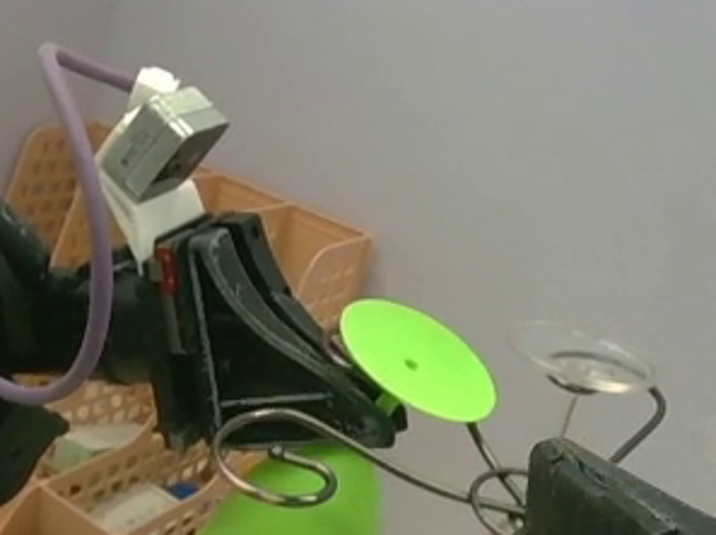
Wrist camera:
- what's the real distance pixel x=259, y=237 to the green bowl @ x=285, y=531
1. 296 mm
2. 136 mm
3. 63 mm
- 2. 136 mm
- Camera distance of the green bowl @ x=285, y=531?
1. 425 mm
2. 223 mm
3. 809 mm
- 1. 425 mm
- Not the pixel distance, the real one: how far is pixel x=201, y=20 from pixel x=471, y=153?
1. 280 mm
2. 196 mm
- 1. 280 mm
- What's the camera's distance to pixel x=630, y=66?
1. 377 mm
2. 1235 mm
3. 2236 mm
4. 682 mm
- 4. 682 mm
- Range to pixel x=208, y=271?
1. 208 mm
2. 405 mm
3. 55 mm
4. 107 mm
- 2. 405 mm
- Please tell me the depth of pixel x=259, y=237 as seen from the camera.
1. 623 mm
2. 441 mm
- 2. 441 mm
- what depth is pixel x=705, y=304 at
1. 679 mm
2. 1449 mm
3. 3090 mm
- 1. 679 mm
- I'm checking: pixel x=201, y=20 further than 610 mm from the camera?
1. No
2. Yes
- 2. Yes
